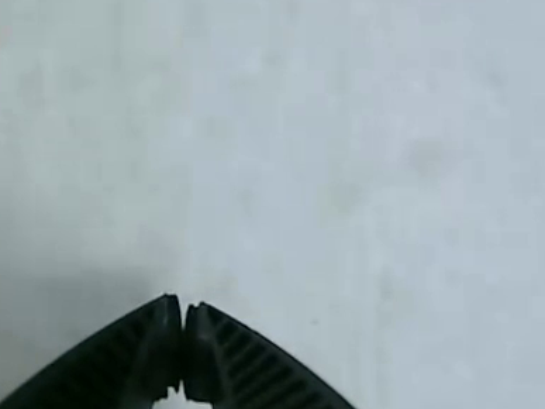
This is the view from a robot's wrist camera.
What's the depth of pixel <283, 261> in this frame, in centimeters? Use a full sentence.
The estimated depth of pixel <283, 261> from the camera is 14 cm.

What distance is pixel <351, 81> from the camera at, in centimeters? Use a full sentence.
The camera is separated from pixel <351, 81> by 15 cm.

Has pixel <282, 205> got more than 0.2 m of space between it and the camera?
No.

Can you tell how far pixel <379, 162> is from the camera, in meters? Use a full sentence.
Relative to the camera, pixel <379, 162> sits at a depth of 0.15 m.

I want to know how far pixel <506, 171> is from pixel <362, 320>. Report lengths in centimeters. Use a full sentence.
The direct distance between pixel <506, 171> and pixel <362, 320> works out to 5 cm.

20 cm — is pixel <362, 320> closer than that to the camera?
Yes.

